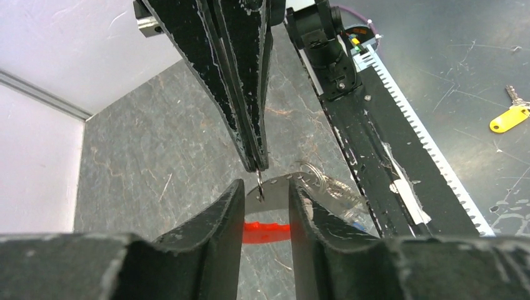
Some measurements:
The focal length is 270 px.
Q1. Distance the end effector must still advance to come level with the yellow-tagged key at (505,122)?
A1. Around 18.7 cm.

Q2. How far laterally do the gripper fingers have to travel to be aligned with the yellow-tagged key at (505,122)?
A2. Right: 33.6 cm.

